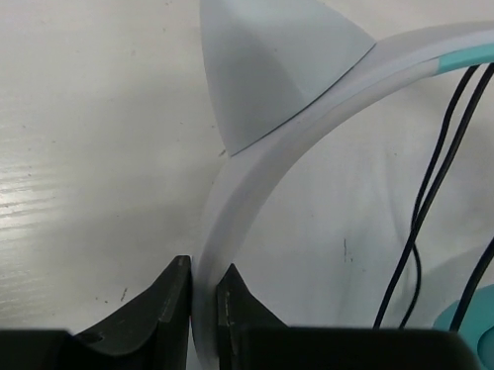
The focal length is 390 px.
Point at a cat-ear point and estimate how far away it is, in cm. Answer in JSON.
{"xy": [264, 62], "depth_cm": 9.9}
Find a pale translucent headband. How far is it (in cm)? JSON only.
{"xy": [245, 181], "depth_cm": 10.6}
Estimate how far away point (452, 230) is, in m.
0.228
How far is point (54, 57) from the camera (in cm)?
14.7
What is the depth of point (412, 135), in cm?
20.9
